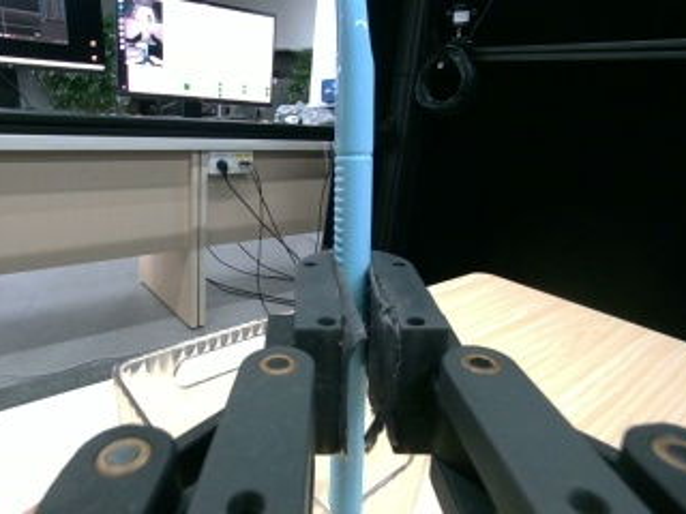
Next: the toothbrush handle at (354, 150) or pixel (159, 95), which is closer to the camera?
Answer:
The toothbrush handle at (354, 150).
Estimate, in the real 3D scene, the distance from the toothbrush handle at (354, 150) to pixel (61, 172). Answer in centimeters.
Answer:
It's about 138.8cm.
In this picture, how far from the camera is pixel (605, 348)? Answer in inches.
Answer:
Approximately 19.8in.
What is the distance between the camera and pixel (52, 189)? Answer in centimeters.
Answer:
Looks like 122.5cm.
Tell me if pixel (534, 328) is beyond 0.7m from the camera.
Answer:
no
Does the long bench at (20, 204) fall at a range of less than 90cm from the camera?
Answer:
no
